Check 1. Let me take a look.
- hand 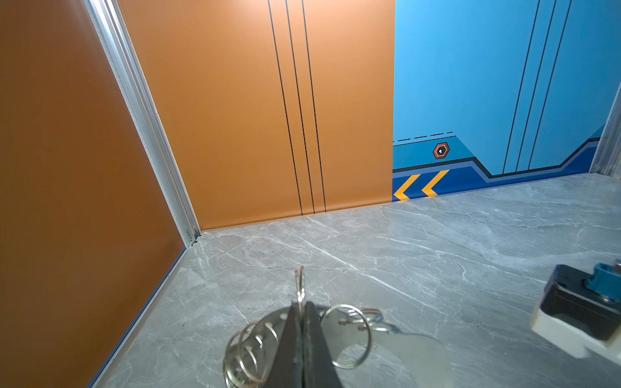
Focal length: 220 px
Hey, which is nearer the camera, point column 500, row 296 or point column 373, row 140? point column 500, row 296
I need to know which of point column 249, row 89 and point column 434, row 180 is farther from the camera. point column 434, row 180
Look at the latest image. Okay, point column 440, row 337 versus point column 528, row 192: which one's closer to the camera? point column 440, row 337
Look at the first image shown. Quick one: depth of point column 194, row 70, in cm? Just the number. 51.7
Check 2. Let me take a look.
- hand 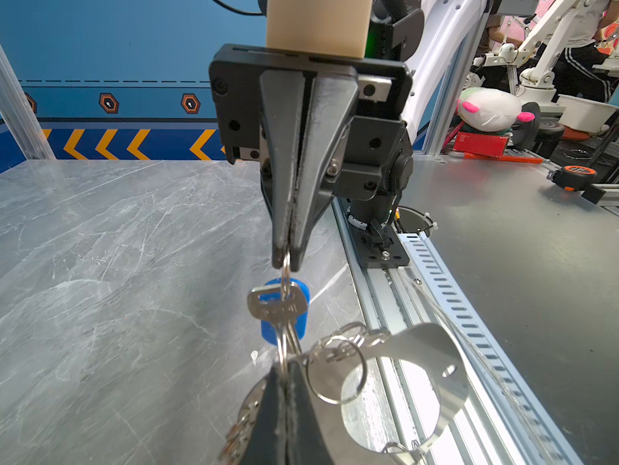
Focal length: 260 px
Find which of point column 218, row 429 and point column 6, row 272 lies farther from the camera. point column 6, row 272
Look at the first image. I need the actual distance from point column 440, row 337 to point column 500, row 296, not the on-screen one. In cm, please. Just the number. 12.5
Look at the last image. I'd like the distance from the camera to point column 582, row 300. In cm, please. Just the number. 35.3
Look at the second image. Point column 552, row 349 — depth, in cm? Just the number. 29.8
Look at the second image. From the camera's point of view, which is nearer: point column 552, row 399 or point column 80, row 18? point column 552, row 399
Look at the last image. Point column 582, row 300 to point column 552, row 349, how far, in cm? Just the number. 10.4
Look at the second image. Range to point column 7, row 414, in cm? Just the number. 19.7
